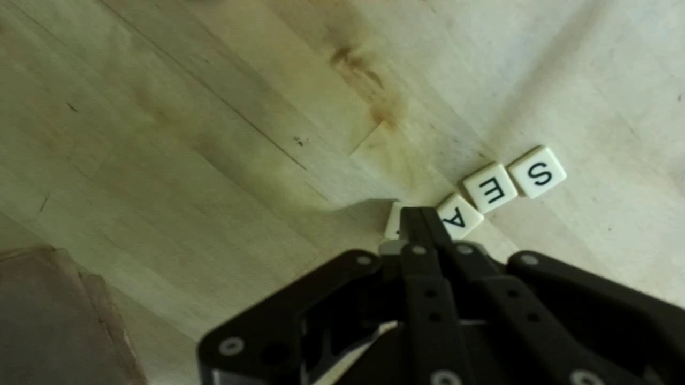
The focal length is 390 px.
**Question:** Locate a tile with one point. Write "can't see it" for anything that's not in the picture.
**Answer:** (458, 217)

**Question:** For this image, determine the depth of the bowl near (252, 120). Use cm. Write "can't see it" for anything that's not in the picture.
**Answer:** can't see it

